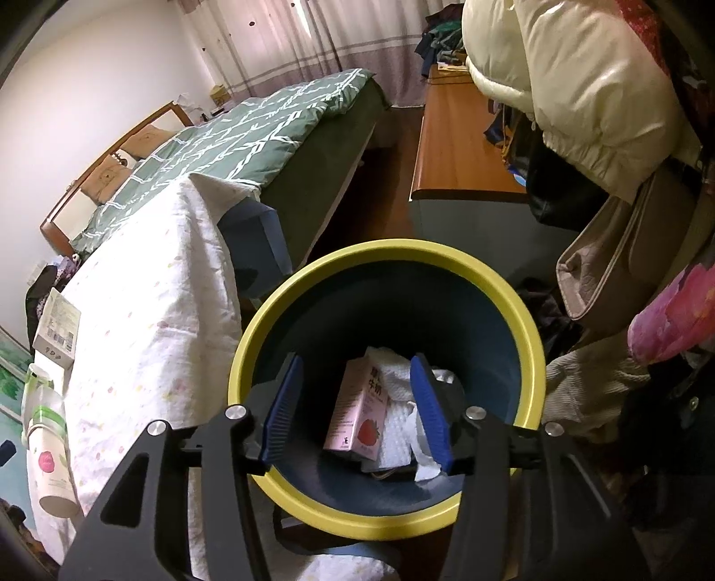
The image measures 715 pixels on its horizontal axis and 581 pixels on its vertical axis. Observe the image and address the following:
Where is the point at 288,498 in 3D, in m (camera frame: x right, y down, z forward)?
(-0.041, 0.127, 0.131)

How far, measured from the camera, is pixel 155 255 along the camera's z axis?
25.8cm

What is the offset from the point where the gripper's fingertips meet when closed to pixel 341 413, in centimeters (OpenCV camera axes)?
(-1.5, 9.3, 14.7)

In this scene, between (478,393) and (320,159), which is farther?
(320,159)

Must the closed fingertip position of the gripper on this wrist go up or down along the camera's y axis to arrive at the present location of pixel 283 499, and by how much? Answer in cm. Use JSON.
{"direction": "down", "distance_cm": 9.2}

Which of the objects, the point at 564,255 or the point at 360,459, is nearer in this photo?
the point at 564,255

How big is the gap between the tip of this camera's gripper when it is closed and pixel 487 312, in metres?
0.128

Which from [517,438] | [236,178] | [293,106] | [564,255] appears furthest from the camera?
[293,106]

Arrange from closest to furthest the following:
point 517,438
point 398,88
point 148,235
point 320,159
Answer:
point 517,438 < point 148,235 < point 320,159 < point 398,88

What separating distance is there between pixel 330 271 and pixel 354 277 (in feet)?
0.078

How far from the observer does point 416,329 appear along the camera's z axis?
287mm

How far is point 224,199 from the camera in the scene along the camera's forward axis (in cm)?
40.9

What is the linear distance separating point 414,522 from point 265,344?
18.0 centimetres

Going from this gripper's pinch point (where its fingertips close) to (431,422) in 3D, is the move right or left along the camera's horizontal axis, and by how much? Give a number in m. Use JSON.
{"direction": "right", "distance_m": 0.025}

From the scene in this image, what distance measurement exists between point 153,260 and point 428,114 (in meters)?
0.824

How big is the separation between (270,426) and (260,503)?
0.168 meters

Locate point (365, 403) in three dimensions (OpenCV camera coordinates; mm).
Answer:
(12, 119, 278)

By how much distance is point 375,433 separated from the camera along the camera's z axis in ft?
0.891

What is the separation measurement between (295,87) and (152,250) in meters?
1.939

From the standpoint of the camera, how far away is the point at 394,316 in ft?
0.930

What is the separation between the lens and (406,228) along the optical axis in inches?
50.58

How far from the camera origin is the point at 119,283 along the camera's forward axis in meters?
0.262

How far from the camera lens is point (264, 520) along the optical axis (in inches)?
6.33

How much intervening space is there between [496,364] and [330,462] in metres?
0.188

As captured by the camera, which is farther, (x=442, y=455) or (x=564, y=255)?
(x=564, y=255)

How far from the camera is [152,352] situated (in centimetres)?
17.3

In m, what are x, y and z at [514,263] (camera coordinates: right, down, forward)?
(0.352, -0.063, 0.529)
